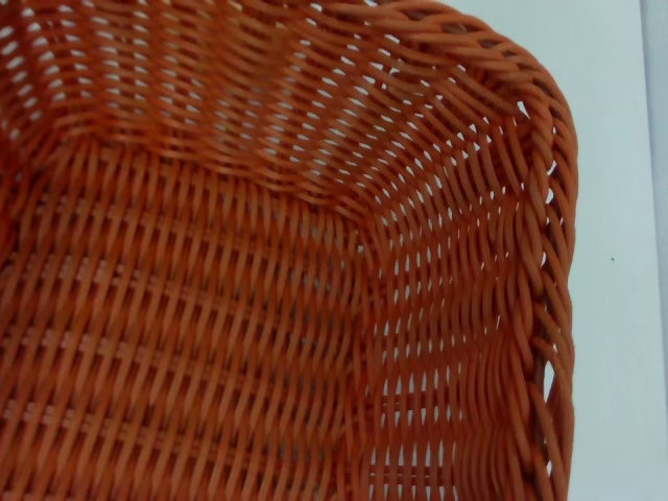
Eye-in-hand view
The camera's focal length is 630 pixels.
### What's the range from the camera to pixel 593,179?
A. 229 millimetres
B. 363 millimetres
B.

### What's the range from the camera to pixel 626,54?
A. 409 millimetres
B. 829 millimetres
A.

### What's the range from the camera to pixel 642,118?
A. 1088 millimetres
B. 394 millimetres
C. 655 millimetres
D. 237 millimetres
B.

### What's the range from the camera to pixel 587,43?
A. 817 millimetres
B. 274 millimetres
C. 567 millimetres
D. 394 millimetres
D.

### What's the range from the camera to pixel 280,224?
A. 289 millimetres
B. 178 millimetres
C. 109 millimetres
A.

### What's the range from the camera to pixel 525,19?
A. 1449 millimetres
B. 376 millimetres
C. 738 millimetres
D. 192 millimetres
B.

